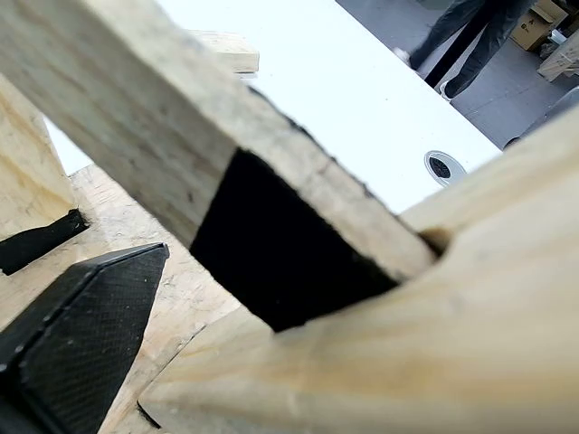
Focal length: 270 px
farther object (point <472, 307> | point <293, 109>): point <293, 109>
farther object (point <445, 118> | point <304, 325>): point <445, 118>
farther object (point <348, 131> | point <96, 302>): point <348, 131>
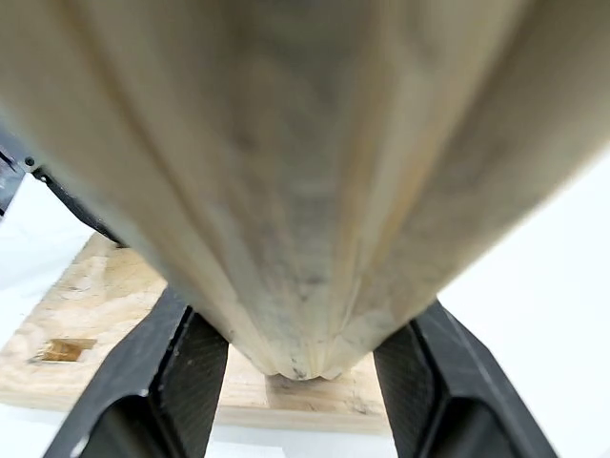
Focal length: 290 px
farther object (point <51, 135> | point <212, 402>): point <212, 402>
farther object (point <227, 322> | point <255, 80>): point <227, 322>
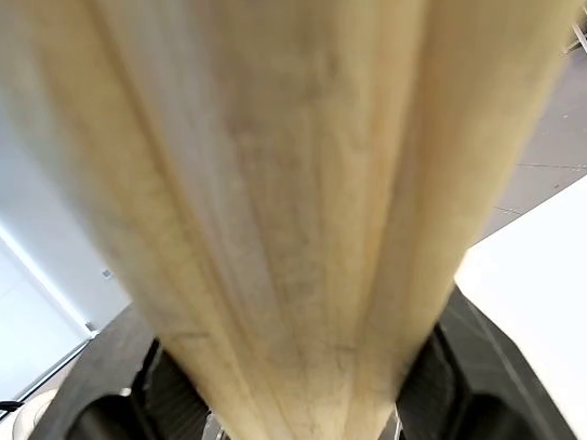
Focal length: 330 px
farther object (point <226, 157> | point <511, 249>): point <511, 249>
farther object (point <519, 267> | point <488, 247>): point <488, 247>
